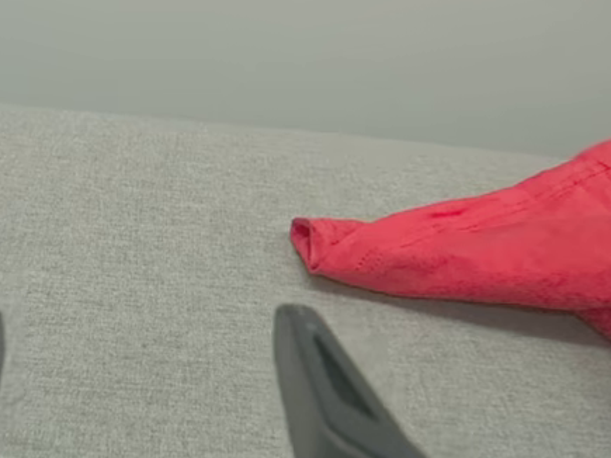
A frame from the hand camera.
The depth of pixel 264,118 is 67.8 cm.
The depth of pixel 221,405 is 22.8 cm.
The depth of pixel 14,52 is 61.6 cm.
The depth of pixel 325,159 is 40.6 cm.
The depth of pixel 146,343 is 24.2 cm.
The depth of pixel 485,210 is 36.8 cm.
